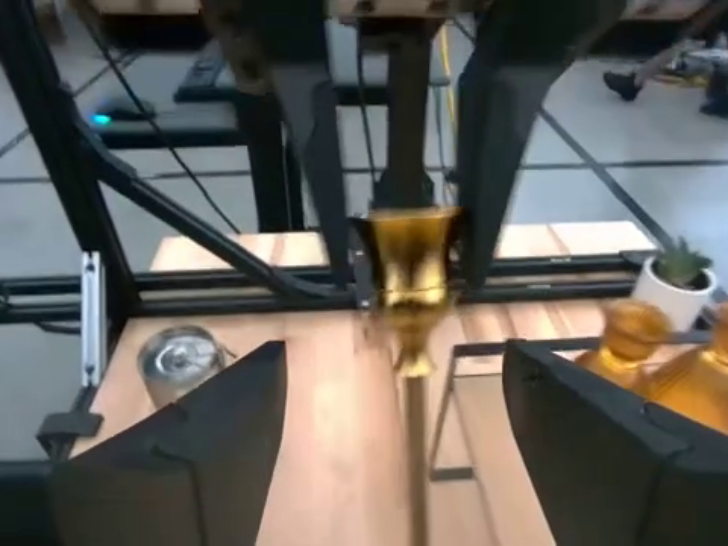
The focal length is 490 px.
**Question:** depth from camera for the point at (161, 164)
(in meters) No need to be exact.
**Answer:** I'd say 2.51 meters.

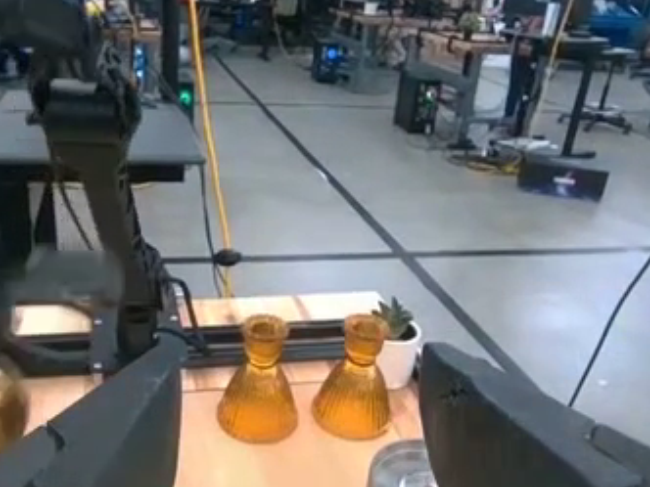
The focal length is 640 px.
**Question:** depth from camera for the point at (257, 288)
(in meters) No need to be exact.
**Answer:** I'd say 2.91 meters.

